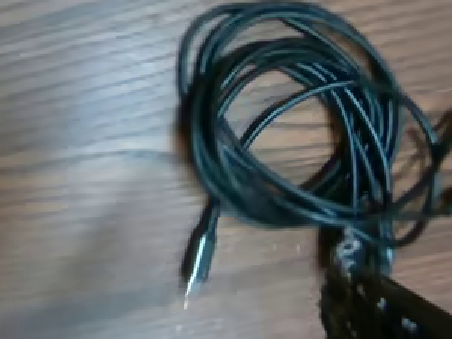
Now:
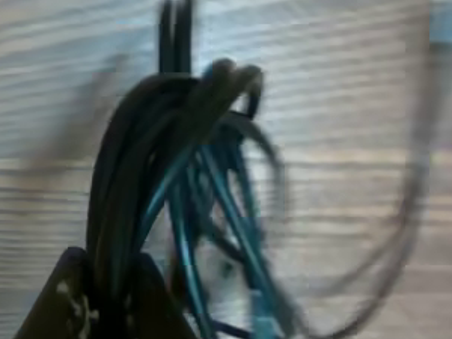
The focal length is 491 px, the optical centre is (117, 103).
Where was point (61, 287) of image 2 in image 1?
on the gripper
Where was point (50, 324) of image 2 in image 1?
on the gripper
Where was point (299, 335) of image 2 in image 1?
hidden
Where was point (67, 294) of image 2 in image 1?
on the gripper
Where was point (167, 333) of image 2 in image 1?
on the gripper
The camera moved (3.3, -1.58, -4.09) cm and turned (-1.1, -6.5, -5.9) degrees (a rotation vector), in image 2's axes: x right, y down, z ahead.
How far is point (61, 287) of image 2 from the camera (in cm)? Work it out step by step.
In image 1: it moves with the camera, so can't triangulate
Depth ≈ 7.5 cm
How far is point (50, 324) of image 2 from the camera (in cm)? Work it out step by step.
In image 1: it moves with the camera, so can't triangulate
Depth ≈ 6.4 cm
